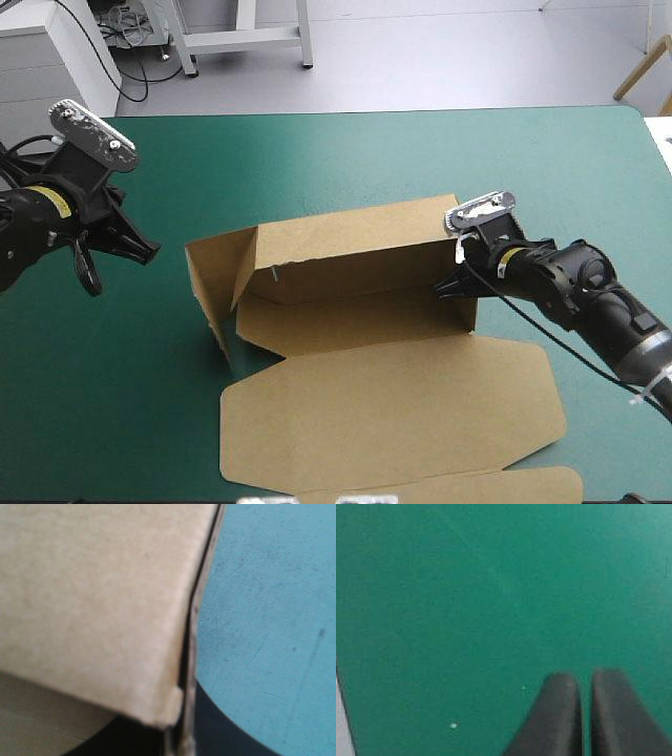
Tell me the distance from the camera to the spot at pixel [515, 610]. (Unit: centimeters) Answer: Approximately 52.5 cm.
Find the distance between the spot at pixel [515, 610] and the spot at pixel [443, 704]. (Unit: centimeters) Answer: Estimated: 10.0 cm.
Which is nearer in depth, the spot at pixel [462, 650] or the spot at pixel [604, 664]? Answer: The nearer one is the spot at pixel [604, 664].
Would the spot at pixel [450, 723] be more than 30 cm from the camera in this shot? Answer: Yep.
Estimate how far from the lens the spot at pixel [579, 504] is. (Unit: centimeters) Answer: Somewhere near 51.0 cm.
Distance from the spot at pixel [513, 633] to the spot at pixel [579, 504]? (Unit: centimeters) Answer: ~12.1 cm
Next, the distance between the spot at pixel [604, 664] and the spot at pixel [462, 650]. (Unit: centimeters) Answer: About 13.5 cm apart.
